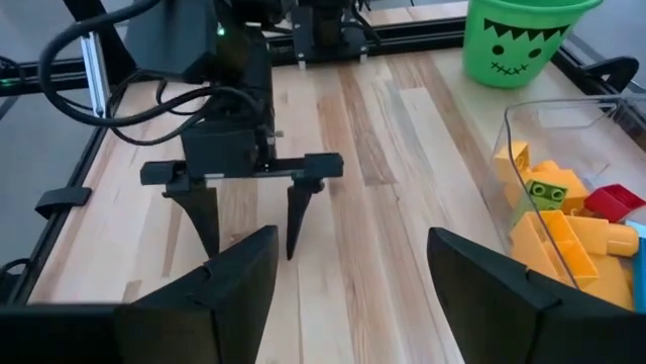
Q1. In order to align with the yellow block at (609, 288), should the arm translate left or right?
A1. right

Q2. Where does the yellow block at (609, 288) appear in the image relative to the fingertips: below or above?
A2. below

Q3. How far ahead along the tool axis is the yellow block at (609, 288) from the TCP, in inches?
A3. 5 inches

